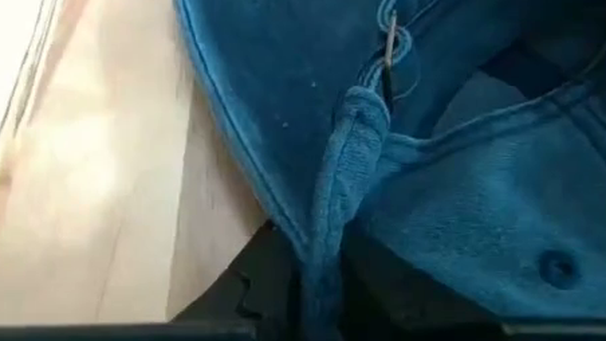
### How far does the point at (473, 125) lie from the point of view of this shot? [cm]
13 cm or so.

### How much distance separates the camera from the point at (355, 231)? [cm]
Depth: 9 cm.

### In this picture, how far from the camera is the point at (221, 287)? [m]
Somewhere near 0.07 m.

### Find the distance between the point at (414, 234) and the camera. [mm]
Approximately 119 mm.

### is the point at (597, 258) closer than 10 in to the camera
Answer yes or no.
Yes

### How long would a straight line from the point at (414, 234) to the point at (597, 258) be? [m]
Around 0.05 m, point to point.

